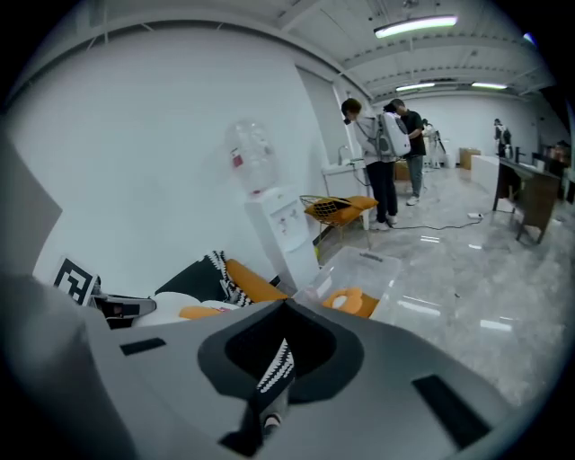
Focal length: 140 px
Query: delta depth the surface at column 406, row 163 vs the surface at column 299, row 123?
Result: ~957 millimeters.
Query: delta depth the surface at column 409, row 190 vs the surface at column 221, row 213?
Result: ~1237 millimeters.
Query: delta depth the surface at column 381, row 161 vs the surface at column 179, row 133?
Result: ~518 millimeters.
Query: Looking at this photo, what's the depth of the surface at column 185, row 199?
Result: ~696 millimeters.
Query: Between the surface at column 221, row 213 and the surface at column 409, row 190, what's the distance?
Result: ~3200 millimeters.
